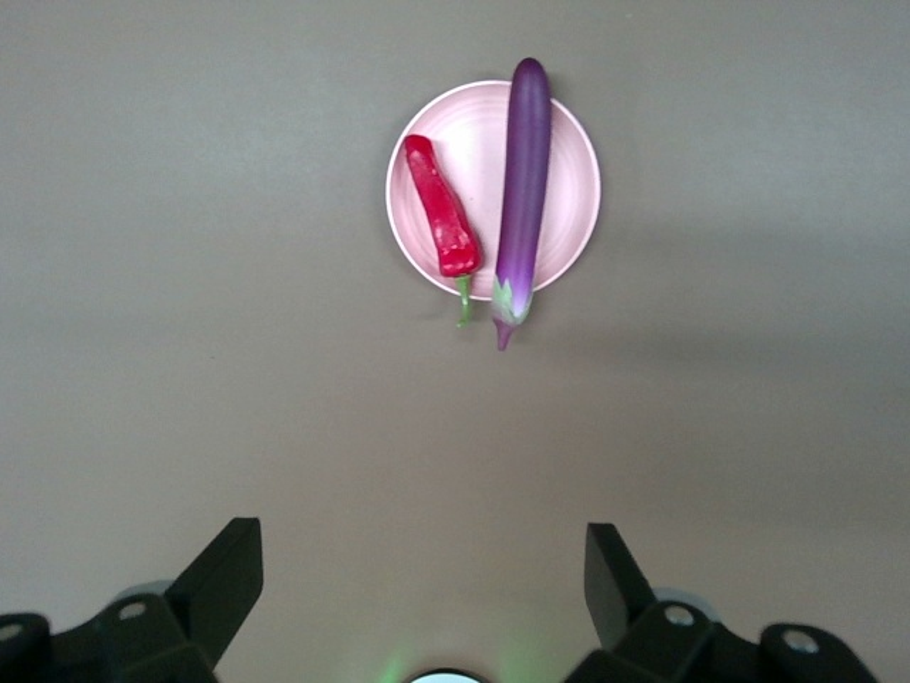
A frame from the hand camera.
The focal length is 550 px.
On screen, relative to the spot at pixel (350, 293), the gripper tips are lower.
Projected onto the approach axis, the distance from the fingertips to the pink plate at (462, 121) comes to 37.1cm.
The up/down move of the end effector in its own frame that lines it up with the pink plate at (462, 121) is 24.1cm up.
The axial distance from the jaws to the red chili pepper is 35.5cm.
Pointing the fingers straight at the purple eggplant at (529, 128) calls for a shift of 6.9cm right and 22.0cm up.
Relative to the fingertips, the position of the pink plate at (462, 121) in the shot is higher.
